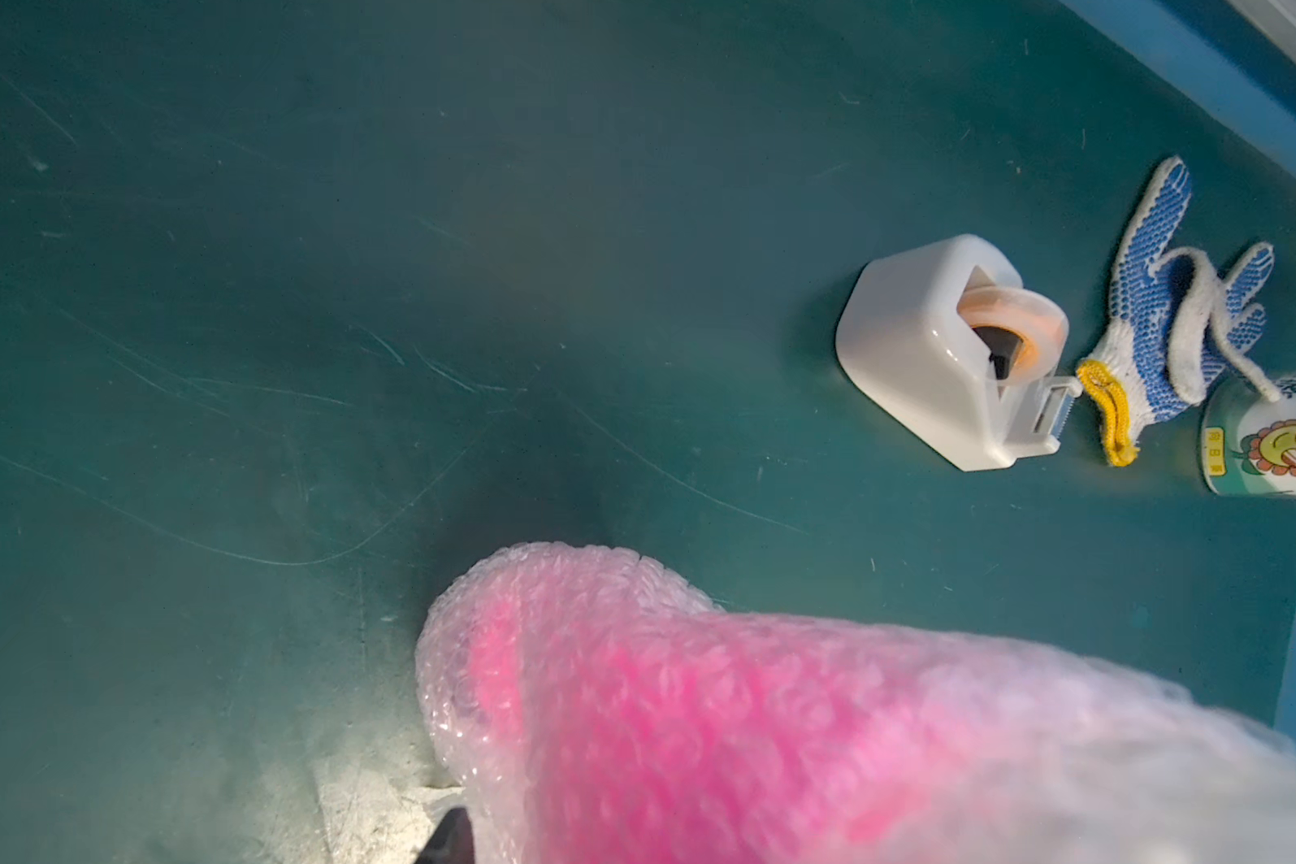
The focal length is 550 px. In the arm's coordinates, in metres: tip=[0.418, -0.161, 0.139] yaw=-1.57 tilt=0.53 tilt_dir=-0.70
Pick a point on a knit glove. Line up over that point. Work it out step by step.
Knit glove: at (1163, 315)
Going straight down, the gripper lands at: (473, 594)
Error right in the picture: about 0.415 m
Error up in the picture: about 0.123 m
Picture right, in the arm's axes = (cos(yaw), sin(yaw)) = (cos(-1.57), sin(-1.57)) = (0.001, -1.000)
Picture up, in the arm's axes = (-sin(yaw), cos(yaw)) = (1.000, 0.001)
Move = error right * picture right + error up * picture up = 0.415 * (0.001, -1.000) + 0.123 * (1.000, 0.001) = (0.123, -0.415) m
Target = tip + move = (0.418, -0.161) + (0.123, -0.415) = (0.541, -0.576) m
Length of the move = sqrt(0.123^2 + (-0.415)^2) = 0.433 m
Lined up before moving (within 0.02 m)? 0.433 >= 0.02, so no
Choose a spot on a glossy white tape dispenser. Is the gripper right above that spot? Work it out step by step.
Glossy white tape dispenser: at (935, 356)
Going straight down, the gripper lands at: (473, 594)
Error right in the picture: about 0.178 m
Error up in the picture: about 0.086 m
Picture right, in the arm's axes = (cos(yaw), sin(yaw)) = (cos(-1.57), sin(-1.57)) = (0.001, -1.000)
Picture up, in the arm's axes = (-sin(yaw), cos(yaw)) = (1.000, 0.001)
Move = error right * picture right + error up * picture up = 0.178 * (0.001, -1.000) + 0.086 * (1.000, 0.001) = (0.086, -0.178) m
Target = tip + move = (0.418, -0.161) + (0.086, -0.178) = (0.504, -0.339) m
Length of the move = sqrt(0.086^2 + (-0.178)^2) = 0.198 m
Lined up (within 0.02 m)? 0.198 >= 0.02, so no
